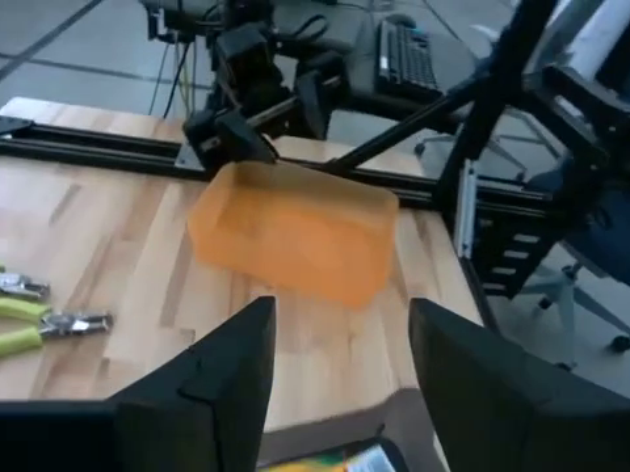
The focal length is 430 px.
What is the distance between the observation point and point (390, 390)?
1.602ft

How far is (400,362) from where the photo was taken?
0.522m

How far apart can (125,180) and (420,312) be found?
2.230ft

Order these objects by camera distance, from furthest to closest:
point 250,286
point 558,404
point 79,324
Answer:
1. point 250,286
2. point 79,324
3. point 558,404

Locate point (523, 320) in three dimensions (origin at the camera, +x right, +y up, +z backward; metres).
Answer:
(0.771, -0.314, -1.586)

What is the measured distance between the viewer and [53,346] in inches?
17.56

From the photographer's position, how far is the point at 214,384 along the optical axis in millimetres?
63

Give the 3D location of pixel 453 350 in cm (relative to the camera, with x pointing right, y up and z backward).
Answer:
(2.6, -2.2, -8.1)

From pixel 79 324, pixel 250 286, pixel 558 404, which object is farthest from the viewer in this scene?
pixel 250 286

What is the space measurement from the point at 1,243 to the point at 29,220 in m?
0.051

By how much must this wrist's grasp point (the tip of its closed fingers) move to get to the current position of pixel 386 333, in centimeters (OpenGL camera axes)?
(8.5, -10.7, -44.2)

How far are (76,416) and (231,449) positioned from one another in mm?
39

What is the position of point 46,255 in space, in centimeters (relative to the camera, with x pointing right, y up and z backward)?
(-35.1, -2.5, -54.1)

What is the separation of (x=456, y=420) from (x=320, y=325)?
46.4 cm

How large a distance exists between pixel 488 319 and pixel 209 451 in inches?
23.90

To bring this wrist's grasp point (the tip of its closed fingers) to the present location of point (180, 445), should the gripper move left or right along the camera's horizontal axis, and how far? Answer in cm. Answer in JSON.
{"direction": "left", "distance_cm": 2.3}

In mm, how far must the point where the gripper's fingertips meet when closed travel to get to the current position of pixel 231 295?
458

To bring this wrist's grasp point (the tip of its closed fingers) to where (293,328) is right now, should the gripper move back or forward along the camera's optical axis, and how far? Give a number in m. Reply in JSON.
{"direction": "forward", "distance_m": 0.416}

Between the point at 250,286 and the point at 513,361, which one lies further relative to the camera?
the point at 250,286

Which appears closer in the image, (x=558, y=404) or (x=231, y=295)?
(x=558, y=404)

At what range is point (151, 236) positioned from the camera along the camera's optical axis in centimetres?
60.1

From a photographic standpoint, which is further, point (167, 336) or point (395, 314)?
point (395, 314)

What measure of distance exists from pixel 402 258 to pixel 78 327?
1.496ft

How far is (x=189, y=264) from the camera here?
575mm

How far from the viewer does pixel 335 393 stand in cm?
47.1

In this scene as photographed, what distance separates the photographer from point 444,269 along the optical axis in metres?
0.672

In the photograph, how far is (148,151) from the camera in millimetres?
737
